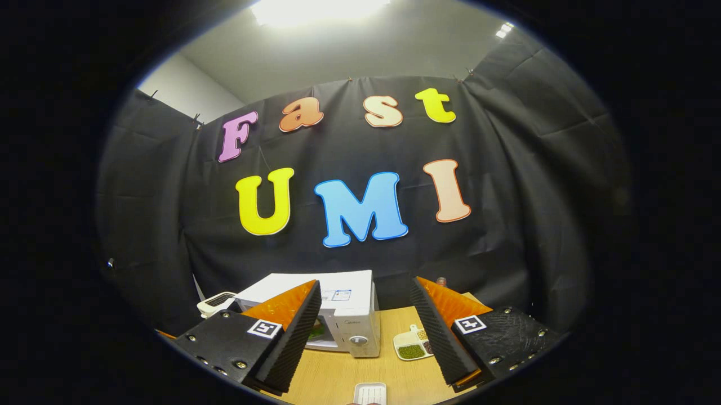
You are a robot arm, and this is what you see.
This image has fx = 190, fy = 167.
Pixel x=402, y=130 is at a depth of 73 cm.
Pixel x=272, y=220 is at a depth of 68 cm.
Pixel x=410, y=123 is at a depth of 74 cm.
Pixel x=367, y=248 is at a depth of 70 cm.
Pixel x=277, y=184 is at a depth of 69 cm.
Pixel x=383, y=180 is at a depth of 72 cm.
